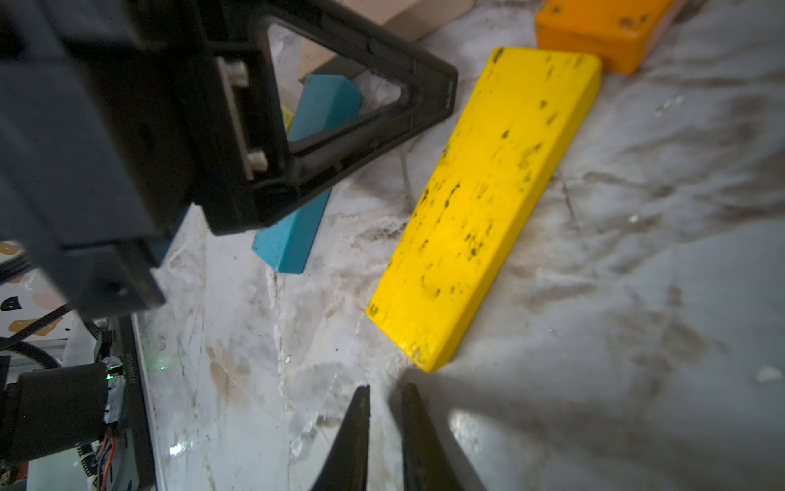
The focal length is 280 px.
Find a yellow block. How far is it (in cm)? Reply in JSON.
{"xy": [535, 91], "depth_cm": 7.5}
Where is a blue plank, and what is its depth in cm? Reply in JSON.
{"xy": [331, 99], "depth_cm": 12.5}
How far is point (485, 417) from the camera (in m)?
0.083
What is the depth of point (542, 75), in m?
0.074
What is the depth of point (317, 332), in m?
0.130
